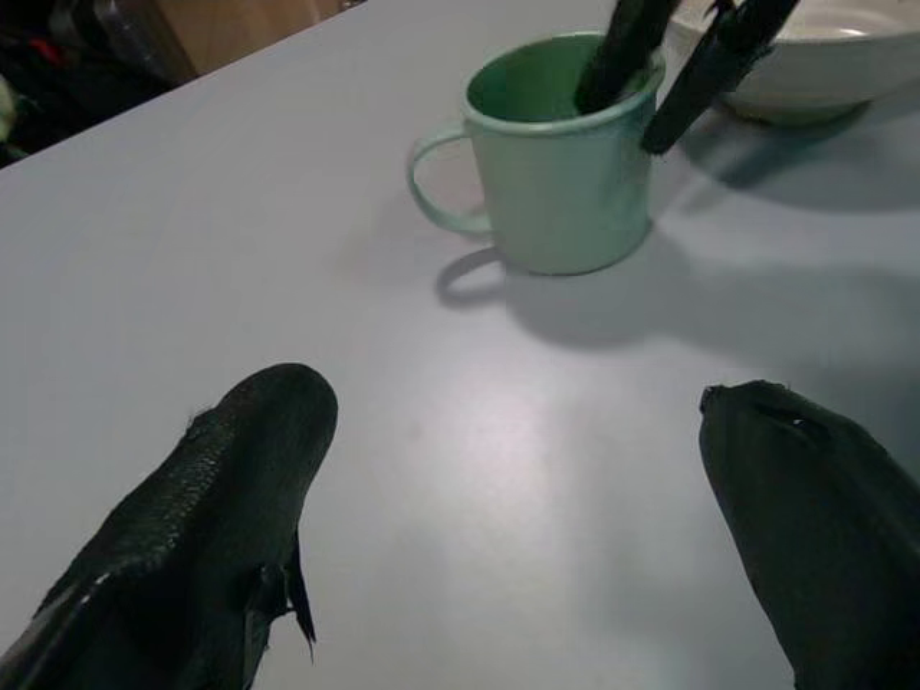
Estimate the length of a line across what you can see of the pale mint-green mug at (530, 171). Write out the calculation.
Actual span ≈ 10.3 cm
Endpoints: (521, 267), (543, 41)
Span in pixels = sqrt((543 - 521)^2 + (267 - 41)^2) = 227 px
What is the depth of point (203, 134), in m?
0.435
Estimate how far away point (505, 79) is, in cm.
26.7
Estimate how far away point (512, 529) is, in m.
0.221
